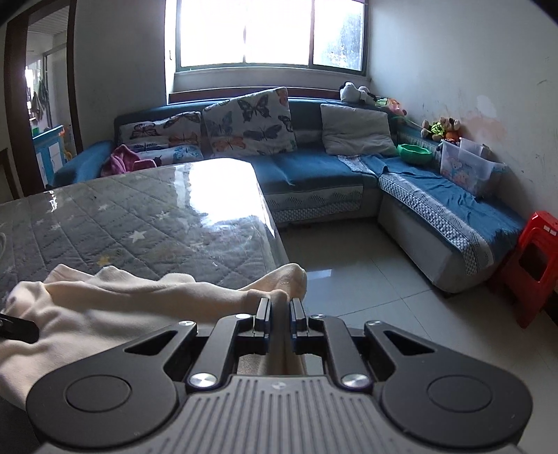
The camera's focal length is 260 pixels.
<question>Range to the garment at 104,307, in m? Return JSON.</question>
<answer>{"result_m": 0.17}</answer>
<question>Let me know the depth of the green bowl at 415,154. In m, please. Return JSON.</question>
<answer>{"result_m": 1.55}</answer>
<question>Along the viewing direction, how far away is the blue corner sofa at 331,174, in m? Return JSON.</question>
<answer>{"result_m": 1.40}</answer>
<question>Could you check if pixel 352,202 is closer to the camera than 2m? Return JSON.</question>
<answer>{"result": true}</answer>
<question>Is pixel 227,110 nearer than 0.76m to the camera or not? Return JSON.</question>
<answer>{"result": false}</answer>
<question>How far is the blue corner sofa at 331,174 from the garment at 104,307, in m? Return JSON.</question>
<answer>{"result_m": 1.38}</answer>
